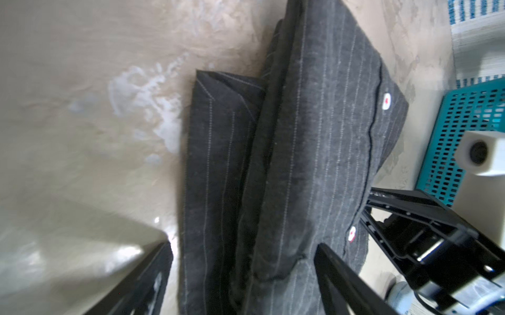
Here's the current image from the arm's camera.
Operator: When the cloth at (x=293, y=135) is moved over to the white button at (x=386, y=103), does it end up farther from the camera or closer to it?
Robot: farther
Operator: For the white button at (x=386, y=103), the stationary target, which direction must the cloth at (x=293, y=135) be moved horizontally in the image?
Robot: right
